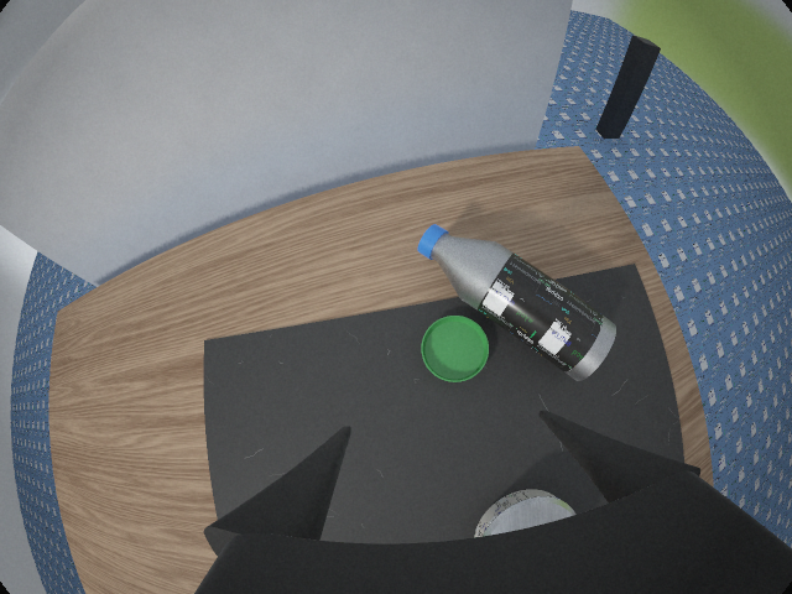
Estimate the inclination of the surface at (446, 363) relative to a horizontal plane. 0°
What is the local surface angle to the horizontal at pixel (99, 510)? 0°
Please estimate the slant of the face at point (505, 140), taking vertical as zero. 0°
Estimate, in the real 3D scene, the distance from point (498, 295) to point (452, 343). 6.4 cm
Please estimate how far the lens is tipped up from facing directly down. 22°
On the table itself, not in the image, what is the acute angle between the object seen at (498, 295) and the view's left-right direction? 39°
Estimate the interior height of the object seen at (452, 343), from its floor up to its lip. 0.8 cm
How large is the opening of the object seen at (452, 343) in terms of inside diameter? 5.5 cm
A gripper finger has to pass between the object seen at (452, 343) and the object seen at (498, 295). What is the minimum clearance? 1.0 cm
